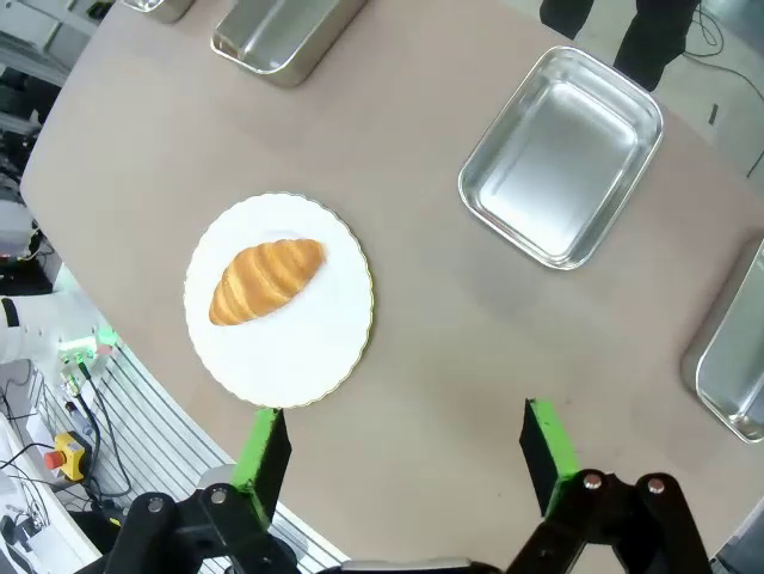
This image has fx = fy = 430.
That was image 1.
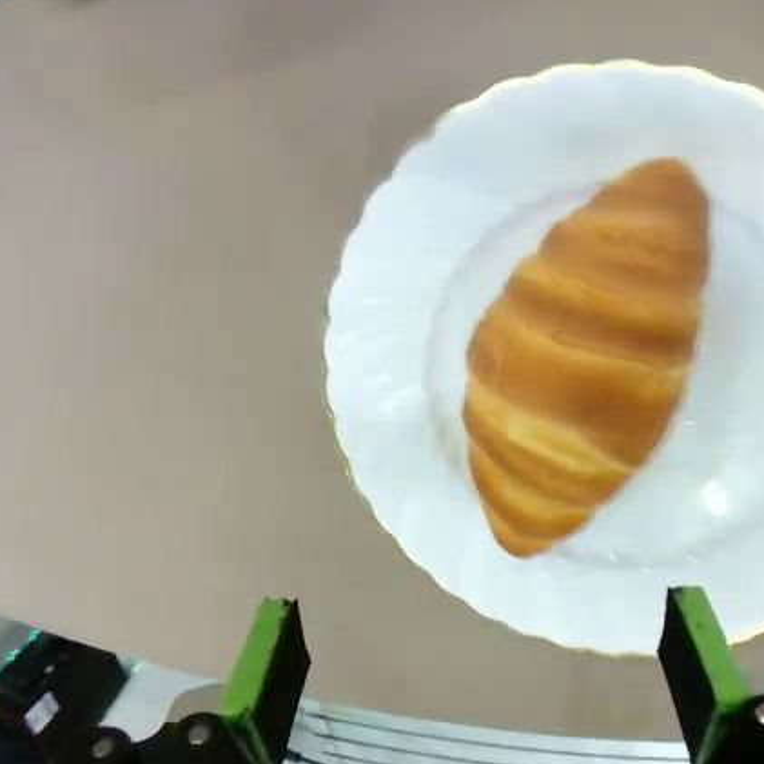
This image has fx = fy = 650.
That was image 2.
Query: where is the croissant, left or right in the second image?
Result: Right.
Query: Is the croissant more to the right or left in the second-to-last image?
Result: Left.
